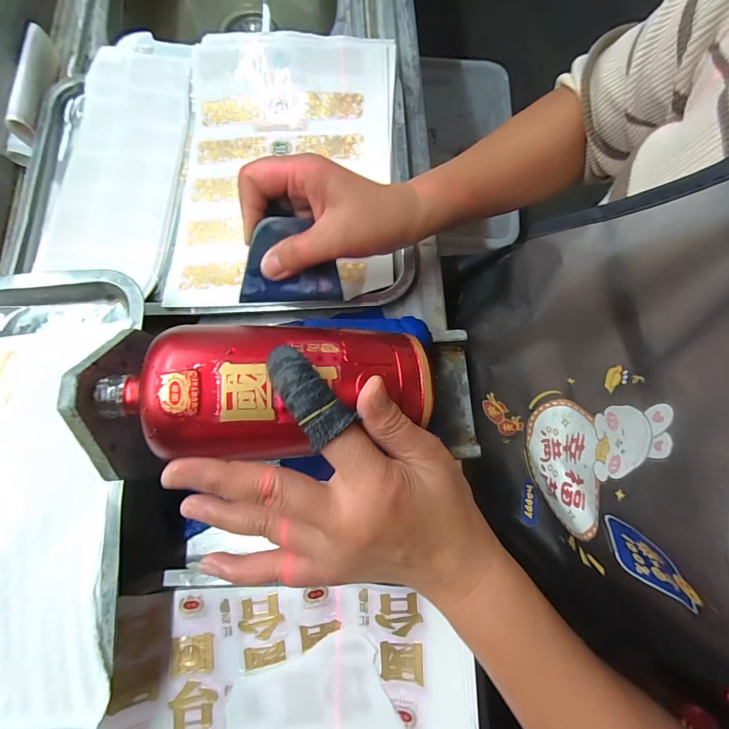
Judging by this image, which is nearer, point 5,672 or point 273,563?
point 273,563

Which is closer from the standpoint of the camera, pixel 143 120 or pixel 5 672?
pixel 5 672

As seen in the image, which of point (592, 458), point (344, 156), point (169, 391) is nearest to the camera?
point (169, 391)

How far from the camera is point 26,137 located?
0.370 metres

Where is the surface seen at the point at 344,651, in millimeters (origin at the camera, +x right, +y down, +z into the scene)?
(-15, 214, 260)

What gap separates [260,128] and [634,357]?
1.331 feet

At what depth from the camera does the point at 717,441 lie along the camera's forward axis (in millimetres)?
134

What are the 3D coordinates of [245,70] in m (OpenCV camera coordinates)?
(-0.129, -0.319, 0.378)

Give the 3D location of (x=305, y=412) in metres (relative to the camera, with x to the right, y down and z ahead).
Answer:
(-0.029, 0.023, 0.170)

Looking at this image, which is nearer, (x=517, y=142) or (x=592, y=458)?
(x=592, y=458)

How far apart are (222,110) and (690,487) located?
0.492 m

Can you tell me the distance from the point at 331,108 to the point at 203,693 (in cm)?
53.7

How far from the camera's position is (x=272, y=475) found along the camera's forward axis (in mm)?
169

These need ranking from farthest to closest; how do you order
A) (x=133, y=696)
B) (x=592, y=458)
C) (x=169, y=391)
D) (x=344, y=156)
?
(x=344, y=156), (x=133, y=696), (x=592, y=458), (x=169, y=391)

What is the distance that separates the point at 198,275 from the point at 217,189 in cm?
9.8

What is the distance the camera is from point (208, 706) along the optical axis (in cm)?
25.6

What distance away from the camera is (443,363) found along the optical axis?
11.76 inches

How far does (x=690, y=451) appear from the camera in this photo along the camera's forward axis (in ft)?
0.474

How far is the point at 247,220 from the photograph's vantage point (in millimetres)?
235

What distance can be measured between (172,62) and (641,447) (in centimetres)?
55.0

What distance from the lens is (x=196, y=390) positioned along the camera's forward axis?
17.5cm

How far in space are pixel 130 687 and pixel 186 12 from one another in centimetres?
107.8

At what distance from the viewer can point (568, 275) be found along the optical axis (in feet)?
0.618
